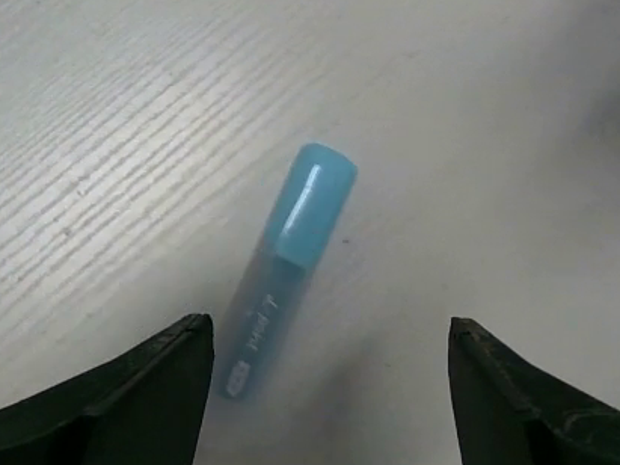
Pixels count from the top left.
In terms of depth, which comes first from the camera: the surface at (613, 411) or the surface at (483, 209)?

surface at (613, 411)

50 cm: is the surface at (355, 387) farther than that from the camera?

no

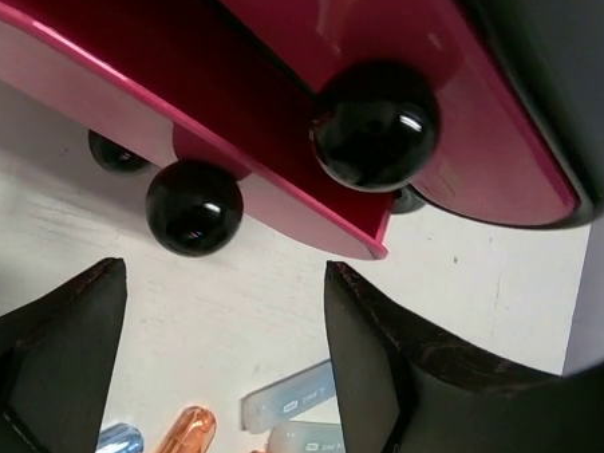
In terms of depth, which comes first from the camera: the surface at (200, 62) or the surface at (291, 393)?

surface at (200, 62)

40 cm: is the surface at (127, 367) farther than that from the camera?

no

